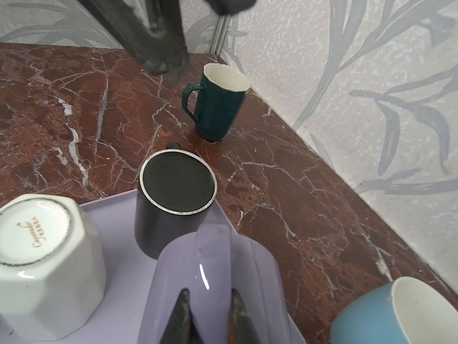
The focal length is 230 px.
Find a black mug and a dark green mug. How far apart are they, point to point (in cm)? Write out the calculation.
Black mug: at (177, 190), depth ≈ 22.1 cm
Dark green mug: at (220, 106), depth ≈ 37.6 cm
Gap across the image ≈ 12.8 cm
Depth gap = 37.6 − 22.1 = 15.5 cm
Straight-line distance = √(gap across the image² + depth gap²) = √(12.8² + 15.5²) = 20.1 cm
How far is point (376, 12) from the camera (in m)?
0.42
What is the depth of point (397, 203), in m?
0.45
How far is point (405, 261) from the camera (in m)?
0.39
